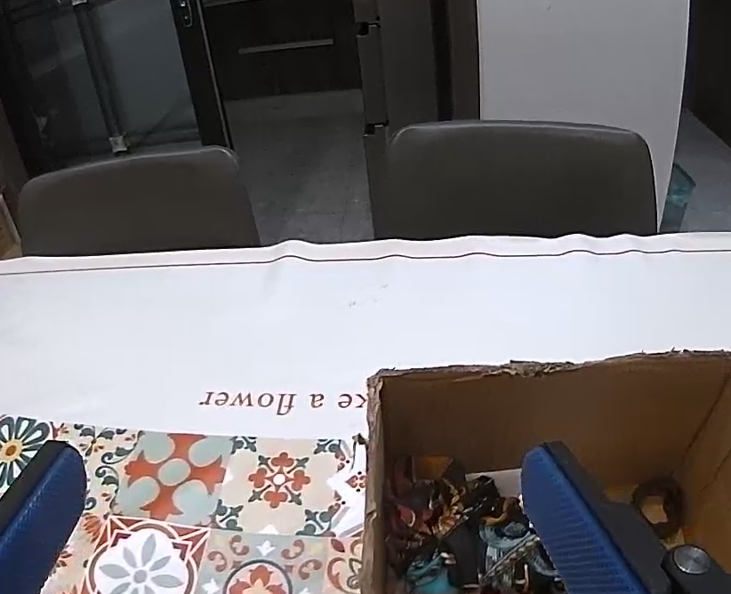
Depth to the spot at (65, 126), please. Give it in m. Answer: 1.59 m
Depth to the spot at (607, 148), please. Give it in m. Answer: 0.66 m
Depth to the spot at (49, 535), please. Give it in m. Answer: 0.08 m
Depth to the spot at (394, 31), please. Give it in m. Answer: 1.45 m
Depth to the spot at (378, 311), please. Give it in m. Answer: 0.58 m
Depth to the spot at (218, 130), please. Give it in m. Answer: 1.54 m
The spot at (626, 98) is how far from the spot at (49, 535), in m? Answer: 1.57 m
